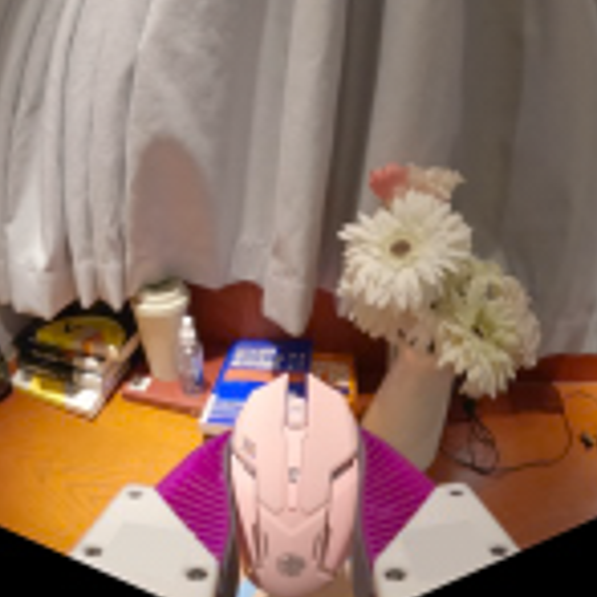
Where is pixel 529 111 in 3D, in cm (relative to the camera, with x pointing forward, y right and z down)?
(38.7, 34.9, -27.7)

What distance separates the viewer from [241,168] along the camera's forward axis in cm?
49.5

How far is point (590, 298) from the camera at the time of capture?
15.32 inches

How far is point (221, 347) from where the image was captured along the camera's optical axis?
2.129ft

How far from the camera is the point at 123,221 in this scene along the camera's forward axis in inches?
15.85

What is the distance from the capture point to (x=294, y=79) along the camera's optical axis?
324 mm

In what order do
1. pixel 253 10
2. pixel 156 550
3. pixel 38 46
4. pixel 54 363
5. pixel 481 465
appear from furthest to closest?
pixel 54 363 → pixel 481 465 → pixel 253 10 → pixel 38 46 → pixel 156 550

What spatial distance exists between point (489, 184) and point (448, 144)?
14.6 centimetres

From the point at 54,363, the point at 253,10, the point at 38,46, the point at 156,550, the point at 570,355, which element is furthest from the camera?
the point at 570,355

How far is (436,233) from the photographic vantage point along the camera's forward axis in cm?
28.6

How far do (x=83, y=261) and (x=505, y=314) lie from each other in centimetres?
49.5

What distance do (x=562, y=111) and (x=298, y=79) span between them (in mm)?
364

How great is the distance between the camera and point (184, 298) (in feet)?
1.670

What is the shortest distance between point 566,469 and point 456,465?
23.1cm

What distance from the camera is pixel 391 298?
28.3 centimetres

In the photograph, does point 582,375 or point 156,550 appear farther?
point 582,375

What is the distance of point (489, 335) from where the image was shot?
0.981ft

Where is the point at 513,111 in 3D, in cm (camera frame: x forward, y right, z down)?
(41.3, 33.4, -28.6)

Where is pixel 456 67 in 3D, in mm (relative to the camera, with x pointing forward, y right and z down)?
(334, 197, -283)

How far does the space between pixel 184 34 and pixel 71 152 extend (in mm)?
196

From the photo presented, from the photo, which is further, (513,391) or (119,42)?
(513,391)

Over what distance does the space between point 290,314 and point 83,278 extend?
0.280 meters

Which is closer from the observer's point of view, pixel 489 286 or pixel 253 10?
pixel 489 286
